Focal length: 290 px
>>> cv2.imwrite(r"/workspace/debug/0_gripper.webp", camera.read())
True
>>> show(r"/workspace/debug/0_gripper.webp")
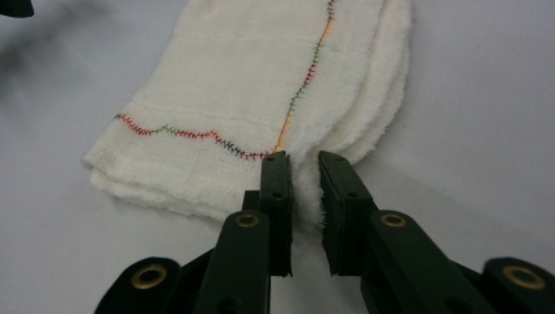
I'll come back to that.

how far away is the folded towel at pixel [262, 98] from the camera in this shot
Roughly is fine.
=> Roughly 5 inches.
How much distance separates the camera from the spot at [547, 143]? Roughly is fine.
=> Roughly 4 inches.
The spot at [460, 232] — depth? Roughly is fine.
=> Roughly 4 inches.
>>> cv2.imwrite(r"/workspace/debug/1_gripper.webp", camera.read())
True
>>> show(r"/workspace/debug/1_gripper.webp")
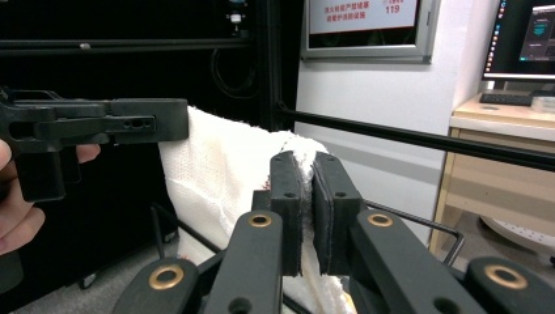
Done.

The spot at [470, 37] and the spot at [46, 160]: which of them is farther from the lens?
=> The spot at [470, 37].
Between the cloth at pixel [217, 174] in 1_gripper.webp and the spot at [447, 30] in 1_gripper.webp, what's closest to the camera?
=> The cloth at pixel [217, 174] in 1_gripper.webp.
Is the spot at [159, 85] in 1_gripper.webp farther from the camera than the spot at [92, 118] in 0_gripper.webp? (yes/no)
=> Yes.
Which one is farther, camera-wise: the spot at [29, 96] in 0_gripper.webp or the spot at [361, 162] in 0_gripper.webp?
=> The spot at [29, 96] in 0_gripper.webp.
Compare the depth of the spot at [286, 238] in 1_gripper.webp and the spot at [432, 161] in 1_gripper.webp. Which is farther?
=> The spot at [432, 161] in 1_gripper.webp.
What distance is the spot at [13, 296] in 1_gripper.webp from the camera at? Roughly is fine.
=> Roughly 41 inches.
